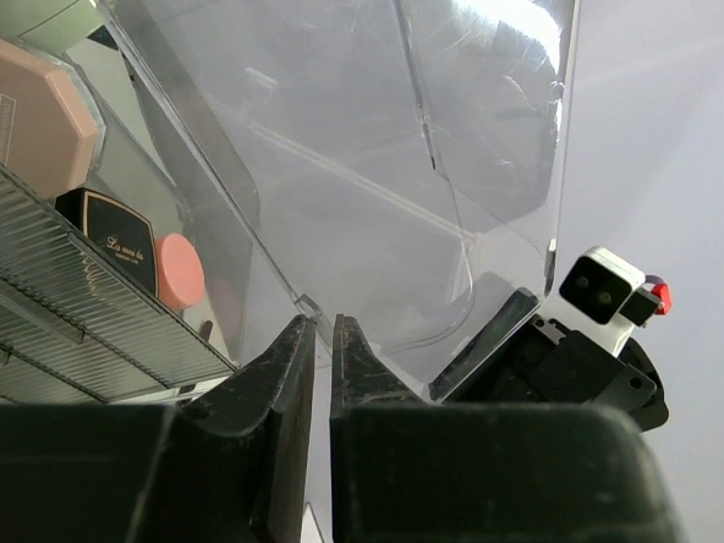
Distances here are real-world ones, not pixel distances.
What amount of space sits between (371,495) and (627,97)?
0.693 meters

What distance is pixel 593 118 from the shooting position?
607mm

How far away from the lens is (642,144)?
0.598m

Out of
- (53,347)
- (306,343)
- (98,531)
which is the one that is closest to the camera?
(98,531)

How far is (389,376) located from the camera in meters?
0.095

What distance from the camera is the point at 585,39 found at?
1.973 feet

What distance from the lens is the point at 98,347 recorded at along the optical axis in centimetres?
27.3

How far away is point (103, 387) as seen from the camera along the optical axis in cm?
31.8

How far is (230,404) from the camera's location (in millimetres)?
78

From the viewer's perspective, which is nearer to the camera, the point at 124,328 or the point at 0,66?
the point at 0,66

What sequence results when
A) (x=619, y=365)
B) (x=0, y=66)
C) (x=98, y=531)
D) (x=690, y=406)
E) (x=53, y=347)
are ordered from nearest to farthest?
(x=98, y=531) < (x=0, y=66) < (x=53, y=347) < (x=619, y=365) < (x=690, y=406)

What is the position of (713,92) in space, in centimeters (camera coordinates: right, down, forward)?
(41.4, -21.1, 57.8)

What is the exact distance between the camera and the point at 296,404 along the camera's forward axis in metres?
0.088

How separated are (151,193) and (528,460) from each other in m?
0.593

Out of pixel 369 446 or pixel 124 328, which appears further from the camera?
pixel 124 328

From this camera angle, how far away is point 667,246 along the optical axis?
0.587 m

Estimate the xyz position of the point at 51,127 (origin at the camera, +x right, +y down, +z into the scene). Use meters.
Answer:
(-0.129, -0.060, 0.192)

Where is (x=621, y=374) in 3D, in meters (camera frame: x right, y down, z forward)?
(0.163, 0.065, 0.307)

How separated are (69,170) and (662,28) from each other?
670 mm

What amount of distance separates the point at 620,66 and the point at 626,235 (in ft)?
0.681

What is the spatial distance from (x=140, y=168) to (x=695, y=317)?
2.210 ft

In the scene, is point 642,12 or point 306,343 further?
point 642,12

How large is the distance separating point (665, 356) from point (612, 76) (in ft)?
1.137
